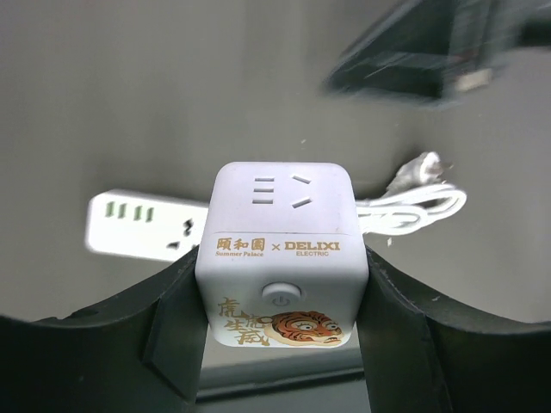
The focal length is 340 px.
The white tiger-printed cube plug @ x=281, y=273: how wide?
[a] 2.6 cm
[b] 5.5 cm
b
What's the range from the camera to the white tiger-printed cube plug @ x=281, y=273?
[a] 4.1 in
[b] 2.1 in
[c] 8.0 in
a
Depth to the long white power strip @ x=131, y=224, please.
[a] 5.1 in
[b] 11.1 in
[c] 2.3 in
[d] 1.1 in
b
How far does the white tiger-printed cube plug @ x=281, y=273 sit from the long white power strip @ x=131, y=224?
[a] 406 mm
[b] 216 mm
b
